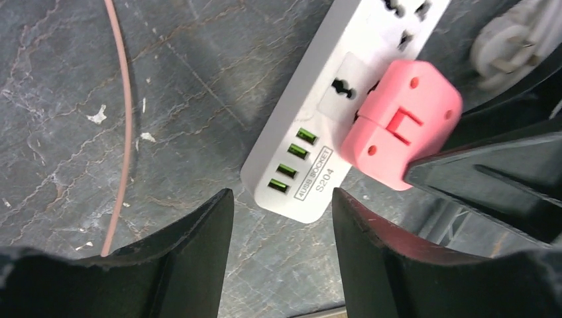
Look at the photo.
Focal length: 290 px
[request] The plug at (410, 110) stays where it is. Does the socket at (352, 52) need to move up or down in the image to get there?
[reply] down
[request] Should the plug be moved right or left so that it lands in the horizontal middle of the photo?
[reply] left
[request] Does moving the gripper forward 12 cm result in the fingertips stopping short of the socket? Return a boolean.
[reply] False
[request] Moving forward 1.6 cm, would the gripper's fingertips stop short of the plug? Return a boolean.
[reply] True
[request] In the picture, do the jaws of the gripper sit to the left or to the right of the socket?
[reply] left
